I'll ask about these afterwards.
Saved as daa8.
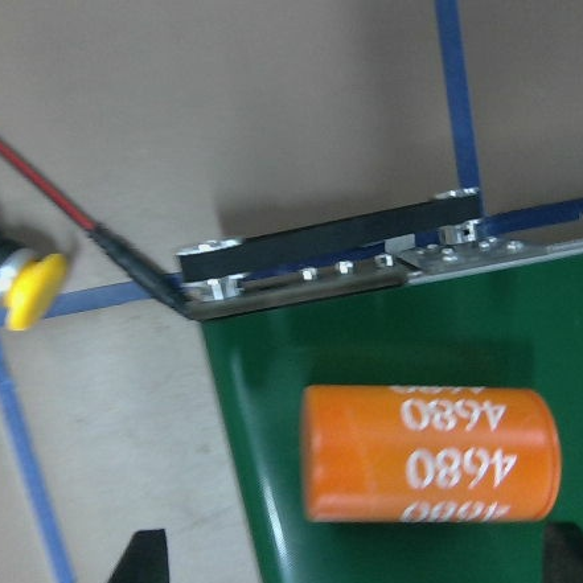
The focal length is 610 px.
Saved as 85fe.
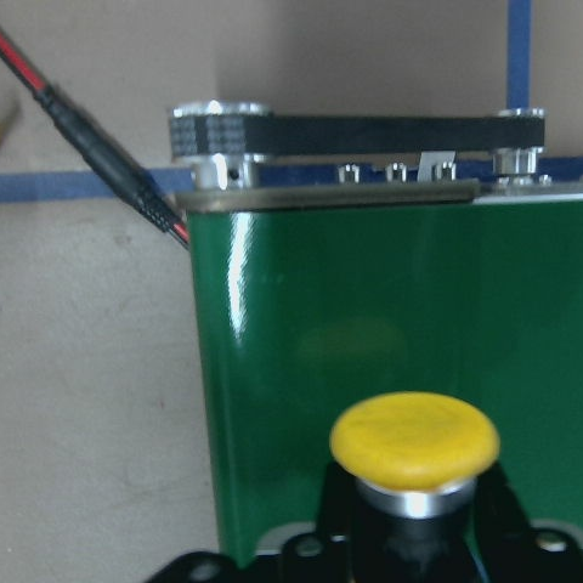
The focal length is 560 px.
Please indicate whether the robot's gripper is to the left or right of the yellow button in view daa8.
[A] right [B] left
A
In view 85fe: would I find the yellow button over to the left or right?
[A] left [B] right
B
